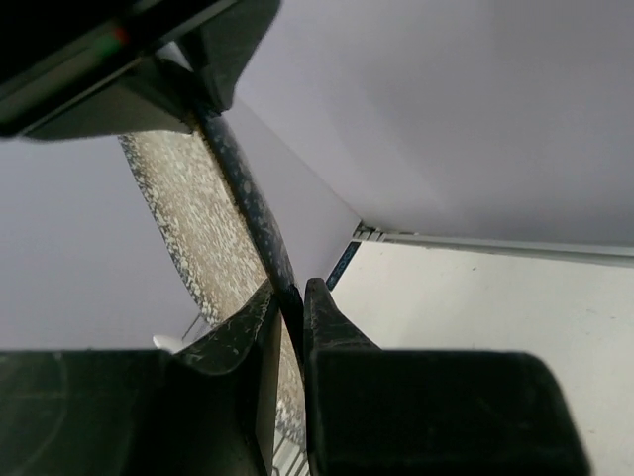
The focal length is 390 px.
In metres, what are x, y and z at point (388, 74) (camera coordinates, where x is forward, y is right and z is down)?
(0.412, 0.084, -0.178)

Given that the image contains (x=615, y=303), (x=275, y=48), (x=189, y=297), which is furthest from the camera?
(x=189, y=297)

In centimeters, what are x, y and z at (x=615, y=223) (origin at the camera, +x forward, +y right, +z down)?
(40.5, 32.2, -1.9)

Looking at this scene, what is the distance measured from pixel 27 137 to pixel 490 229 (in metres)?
0.560

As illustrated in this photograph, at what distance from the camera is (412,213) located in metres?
0.630

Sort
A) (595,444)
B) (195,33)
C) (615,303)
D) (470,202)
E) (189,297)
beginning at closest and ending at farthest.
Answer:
(195,33), (595,444), (615,303), (470,202), (189,297)

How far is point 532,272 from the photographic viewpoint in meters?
0.444

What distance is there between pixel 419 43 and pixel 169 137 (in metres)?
0.284

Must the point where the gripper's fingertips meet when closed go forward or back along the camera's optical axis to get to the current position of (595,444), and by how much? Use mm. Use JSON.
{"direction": "forward", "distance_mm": 162}

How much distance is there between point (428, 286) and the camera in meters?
0.541

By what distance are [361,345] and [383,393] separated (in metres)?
0.049

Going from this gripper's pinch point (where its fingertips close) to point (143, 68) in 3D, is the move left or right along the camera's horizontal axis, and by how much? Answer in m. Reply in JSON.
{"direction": "left", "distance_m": 0.031}

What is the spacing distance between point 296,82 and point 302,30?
0.088m

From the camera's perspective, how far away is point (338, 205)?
74.4 centimetres

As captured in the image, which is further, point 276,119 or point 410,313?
point 276,119

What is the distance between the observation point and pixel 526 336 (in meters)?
0.403

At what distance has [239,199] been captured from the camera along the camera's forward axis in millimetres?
113

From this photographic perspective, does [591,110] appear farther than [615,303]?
No

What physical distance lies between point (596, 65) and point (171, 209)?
0.325 metres

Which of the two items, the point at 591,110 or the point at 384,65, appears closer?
the point at 591,110

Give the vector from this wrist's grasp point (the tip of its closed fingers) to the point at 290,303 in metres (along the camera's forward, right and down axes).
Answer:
(-0.030, 0.000, 0.002)

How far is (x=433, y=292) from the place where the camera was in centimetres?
52.9

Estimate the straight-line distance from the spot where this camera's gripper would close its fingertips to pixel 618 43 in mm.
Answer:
298

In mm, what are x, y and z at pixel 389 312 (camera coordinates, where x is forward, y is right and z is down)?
(562, 116, 102)

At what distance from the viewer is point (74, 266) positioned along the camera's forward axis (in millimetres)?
535

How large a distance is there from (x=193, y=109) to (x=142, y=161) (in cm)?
12.2

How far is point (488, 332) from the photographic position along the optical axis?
1.426ft
